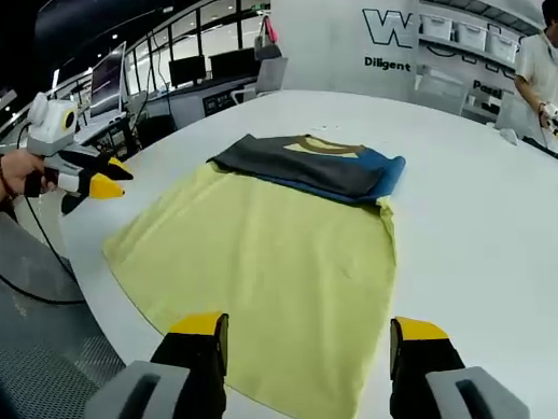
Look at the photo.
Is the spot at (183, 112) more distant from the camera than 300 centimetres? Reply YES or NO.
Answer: NO.
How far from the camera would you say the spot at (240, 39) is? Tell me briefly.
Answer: The depth of the spot at (240, 39) is 300.6 centimetres.
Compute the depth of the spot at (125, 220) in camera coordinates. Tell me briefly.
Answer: The spot at (125, 220) appears at a camera distance of 31.0 centimetres.
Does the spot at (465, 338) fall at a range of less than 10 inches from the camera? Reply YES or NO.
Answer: YES.
